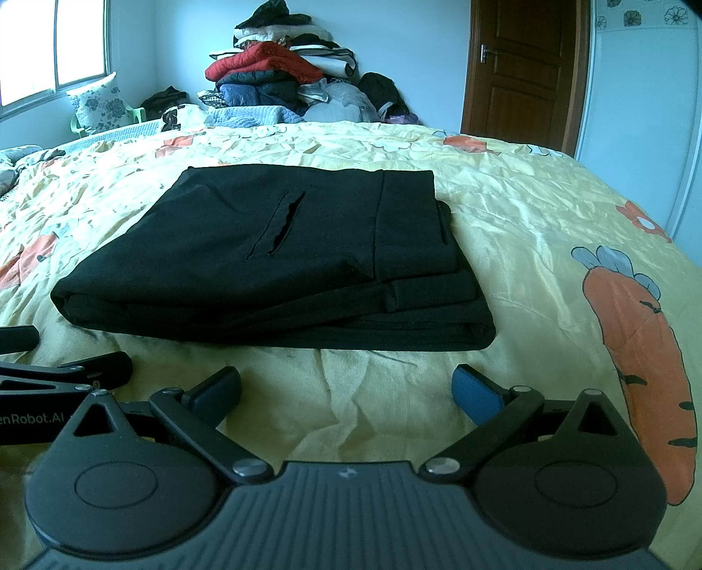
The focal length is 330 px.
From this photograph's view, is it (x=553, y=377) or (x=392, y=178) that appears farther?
(x=392, y=178)

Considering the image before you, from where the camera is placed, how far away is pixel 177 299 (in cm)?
15.2

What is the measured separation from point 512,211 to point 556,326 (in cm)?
17.0

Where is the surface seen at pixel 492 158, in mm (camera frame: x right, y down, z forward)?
(215, -204, 425)

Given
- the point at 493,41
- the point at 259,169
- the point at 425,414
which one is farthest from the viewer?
the point at 493,41

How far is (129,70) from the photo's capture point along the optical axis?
69.92 inches

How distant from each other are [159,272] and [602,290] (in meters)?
0.303

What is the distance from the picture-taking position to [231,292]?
0.154 meters

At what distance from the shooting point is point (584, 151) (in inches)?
39.87

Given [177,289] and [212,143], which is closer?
[177,289]

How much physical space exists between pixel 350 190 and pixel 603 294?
20.6 cm

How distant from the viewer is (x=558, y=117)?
5.902 feet

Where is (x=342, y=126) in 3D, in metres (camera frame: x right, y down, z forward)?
(-0.011, -0.334, 0.591)

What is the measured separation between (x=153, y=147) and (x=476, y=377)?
727 millimetres

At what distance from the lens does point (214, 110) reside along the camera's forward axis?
0.938 m

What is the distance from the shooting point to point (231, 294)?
0.504 ft

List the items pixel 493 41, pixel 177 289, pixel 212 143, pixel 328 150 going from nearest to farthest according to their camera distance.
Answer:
pixel 177 289, pixel 328 150, pixel 212 143, pixel 493 41

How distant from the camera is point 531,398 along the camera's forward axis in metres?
0.080

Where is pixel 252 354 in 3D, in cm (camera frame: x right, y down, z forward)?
(-4.8, 3.0, 15.8)

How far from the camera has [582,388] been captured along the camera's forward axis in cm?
13.1

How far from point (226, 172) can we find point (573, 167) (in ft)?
1.874

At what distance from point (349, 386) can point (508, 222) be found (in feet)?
0.729

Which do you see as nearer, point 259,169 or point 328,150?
point 259,169
